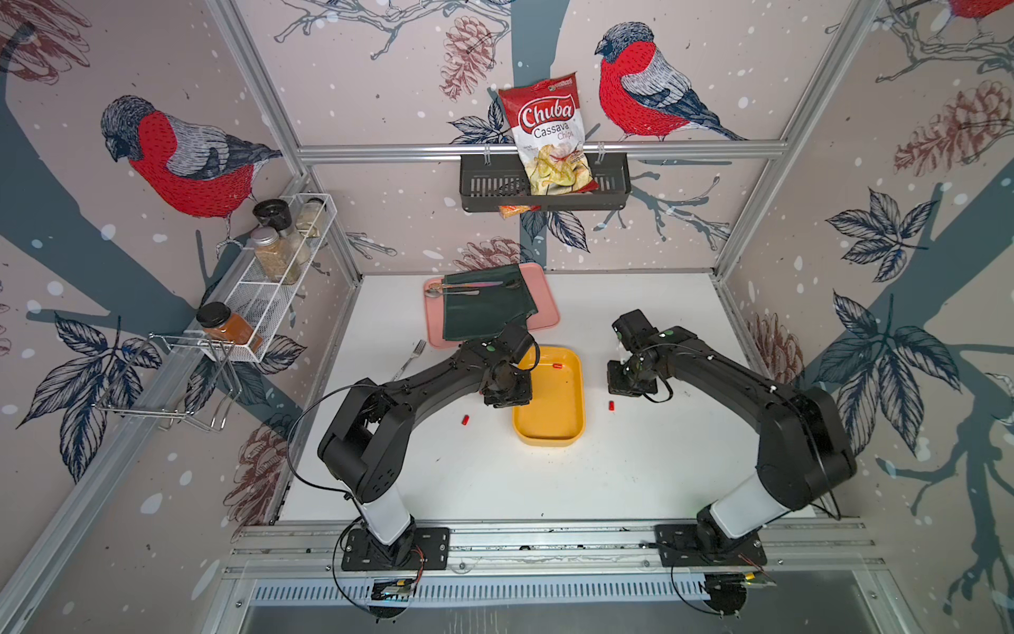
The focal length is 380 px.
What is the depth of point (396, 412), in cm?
46.6
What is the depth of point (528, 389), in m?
0.792
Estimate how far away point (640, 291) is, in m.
1.202
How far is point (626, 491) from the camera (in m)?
0.823
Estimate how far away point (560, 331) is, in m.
1.091
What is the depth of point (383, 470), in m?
0.459
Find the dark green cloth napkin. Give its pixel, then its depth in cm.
(462, 314), 112.2 cm
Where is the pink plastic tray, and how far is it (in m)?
(546, 315), 1.111 m
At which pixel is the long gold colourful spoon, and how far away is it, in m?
(435, 284), 1.196 m
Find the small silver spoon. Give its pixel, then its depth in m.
(431, 292), 1.160 m
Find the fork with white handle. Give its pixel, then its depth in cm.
(418, 350), 105.2 cm
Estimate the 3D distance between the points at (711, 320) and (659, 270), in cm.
24.8
